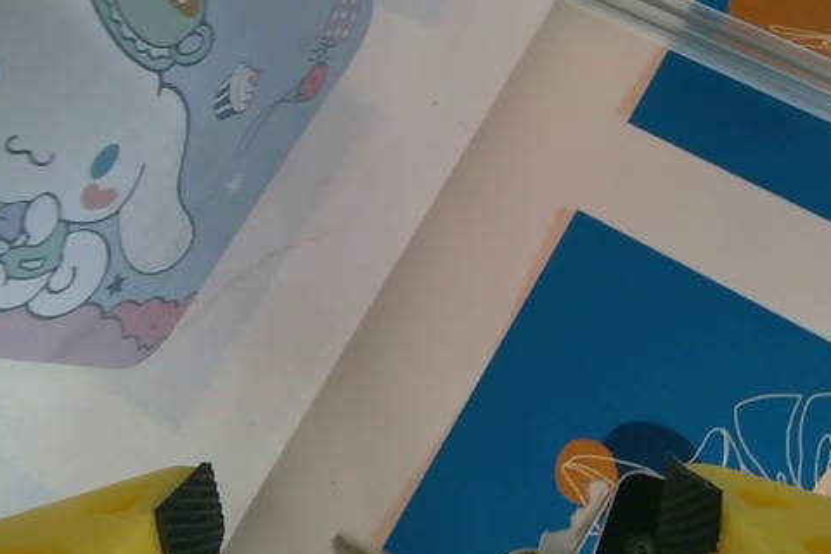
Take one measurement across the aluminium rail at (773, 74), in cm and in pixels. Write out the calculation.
Actual size ~ 5.6 cm
Edge pixels: (765, 94), (788, 42)
Size in the image = sqrt((788 - 765)**2 + (94 - 42)**2) = 57 px
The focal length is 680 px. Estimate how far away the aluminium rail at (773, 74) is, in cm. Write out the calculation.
Distance from the camera = focal length * actual size / size in the image = 680 * 5.6 / 57 = 66.8 cm
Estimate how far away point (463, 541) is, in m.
0.658
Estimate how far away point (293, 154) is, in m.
0.374
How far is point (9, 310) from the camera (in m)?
0.134
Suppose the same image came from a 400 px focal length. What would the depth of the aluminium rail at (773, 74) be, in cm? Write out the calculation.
Distance from the camera = focal length * actual size / size in the image = 400 * 5.6 / 57 = 39.3 cm
